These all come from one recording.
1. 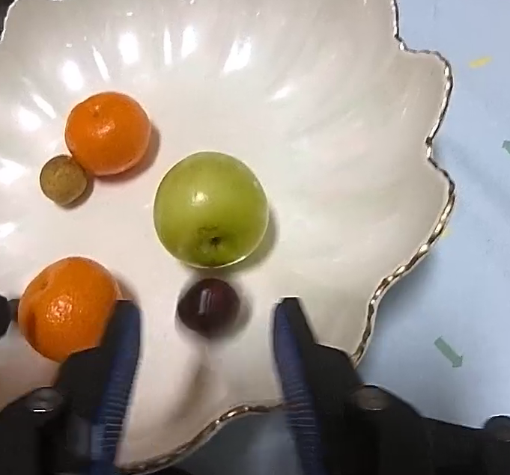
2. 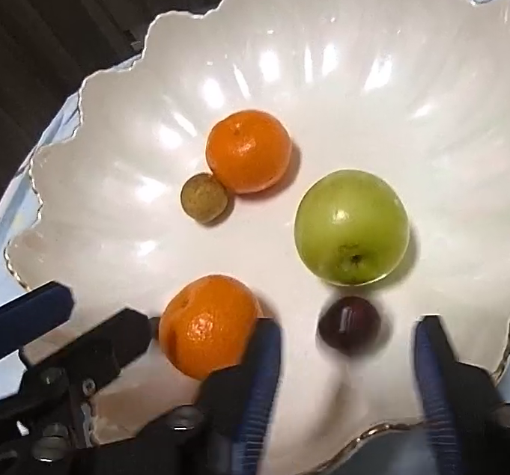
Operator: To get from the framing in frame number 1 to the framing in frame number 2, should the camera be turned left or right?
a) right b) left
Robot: b
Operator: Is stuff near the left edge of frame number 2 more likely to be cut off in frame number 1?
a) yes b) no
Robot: a
